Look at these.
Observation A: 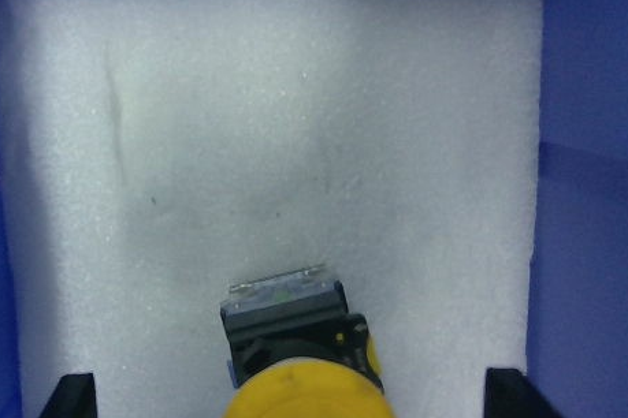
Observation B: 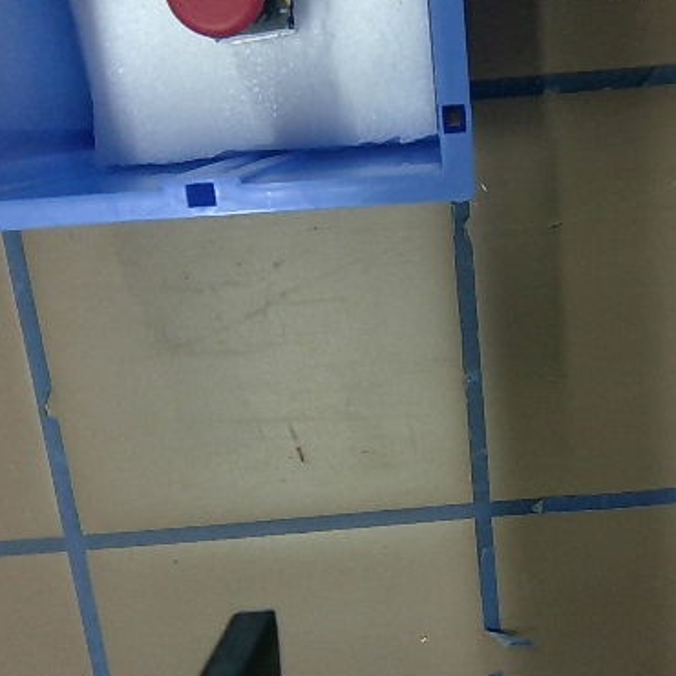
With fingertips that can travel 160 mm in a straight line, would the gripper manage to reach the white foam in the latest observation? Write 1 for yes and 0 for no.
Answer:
0
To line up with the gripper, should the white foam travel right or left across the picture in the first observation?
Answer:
Right
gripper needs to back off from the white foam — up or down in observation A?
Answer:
Down
